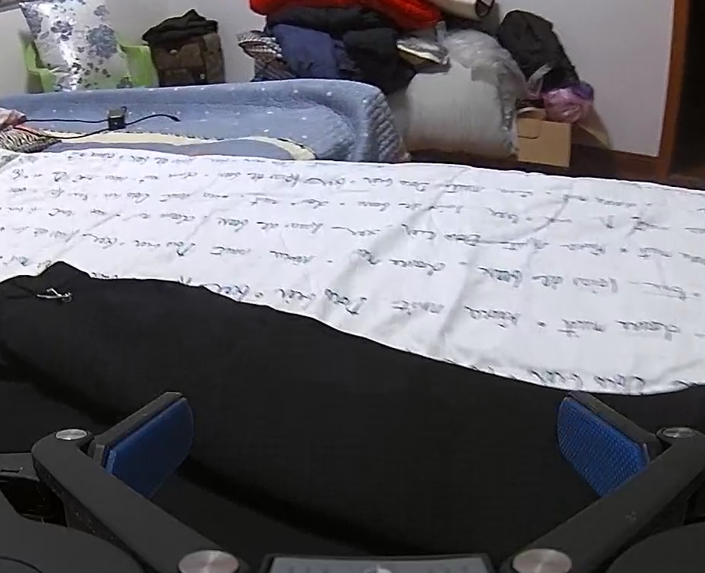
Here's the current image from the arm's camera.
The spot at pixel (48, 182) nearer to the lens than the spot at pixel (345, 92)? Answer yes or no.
Yes.

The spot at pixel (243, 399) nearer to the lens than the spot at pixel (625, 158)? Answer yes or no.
Yes.

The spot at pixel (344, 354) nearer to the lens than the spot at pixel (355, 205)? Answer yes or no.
Yes.

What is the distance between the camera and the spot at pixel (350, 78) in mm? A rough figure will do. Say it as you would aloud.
One thousand eight hundred ninety-seven millimetres.

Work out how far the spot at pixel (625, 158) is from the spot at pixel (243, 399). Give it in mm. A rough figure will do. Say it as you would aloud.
Two thousand four hundred twenty-one millimetres.

